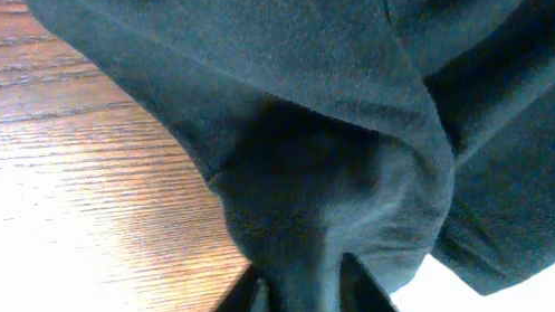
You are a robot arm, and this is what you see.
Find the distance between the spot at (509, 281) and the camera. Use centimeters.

13.6 centimeters

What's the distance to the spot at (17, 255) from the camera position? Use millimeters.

127 millimeters

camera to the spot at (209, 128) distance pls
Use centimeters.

11.8 centimeters

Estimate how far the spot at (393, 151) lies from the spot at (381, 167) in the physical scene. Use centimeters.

0.7 centimeters

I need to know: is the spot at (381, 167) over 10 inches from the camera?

nope

